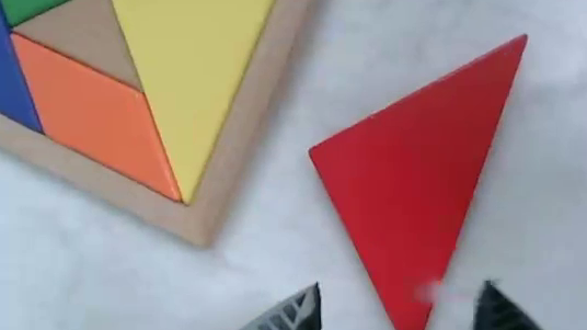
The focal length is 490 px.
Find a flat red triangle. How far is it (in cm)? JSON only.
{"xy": [422, 171], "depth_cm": 14.6}
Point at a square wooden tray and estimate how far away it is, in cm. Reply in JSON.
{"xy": [243, 115], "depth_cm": 15.6}
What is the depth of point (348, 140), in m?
0.15
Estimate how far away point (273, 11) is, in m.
0.15
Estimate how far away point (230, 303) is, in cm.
16.2
